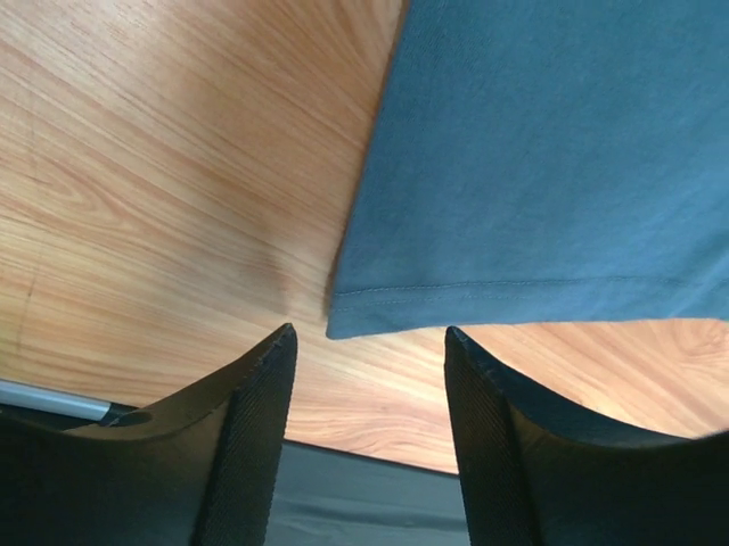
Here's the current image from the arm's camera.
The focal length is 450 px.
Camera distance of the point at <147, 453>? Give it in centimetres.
5.2

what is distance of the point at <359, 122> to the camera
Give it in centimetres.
11.7

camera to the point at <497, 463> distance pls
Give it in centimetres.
8.6

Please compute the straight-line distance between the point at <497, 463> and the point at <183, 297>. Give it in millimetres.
107

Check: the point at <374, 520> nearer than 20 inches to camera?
Yes.

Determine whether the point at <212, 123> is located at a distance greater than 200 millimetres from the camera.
No.

